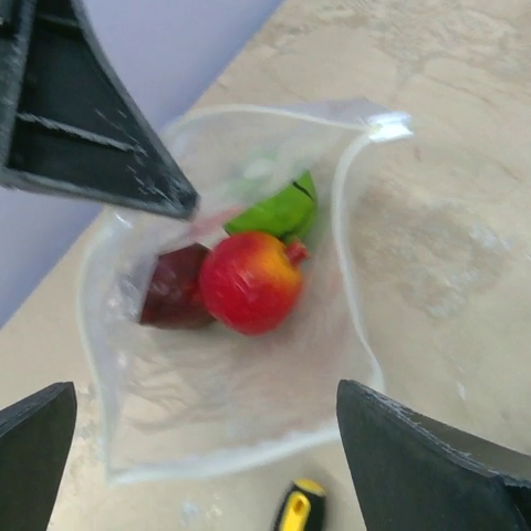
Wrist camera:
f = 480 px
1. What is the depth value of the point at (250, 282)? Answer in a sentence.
It's about 33.0 centimetres away.
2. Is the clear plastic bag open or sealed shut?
It is open.
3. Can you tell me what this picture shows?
A robot's dark gripper is held over an open clear plastic bag containing a red and yellow fruit-like item, a dark red item and a green item, with part of a yellow and black object nearby on a beige surface.
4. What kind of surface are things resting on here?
They are resting on a beige, marbled surface that looks like stone.
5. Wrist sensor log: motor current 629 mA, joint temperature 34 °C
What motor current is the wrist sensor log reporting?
The motor current is 629 mA.
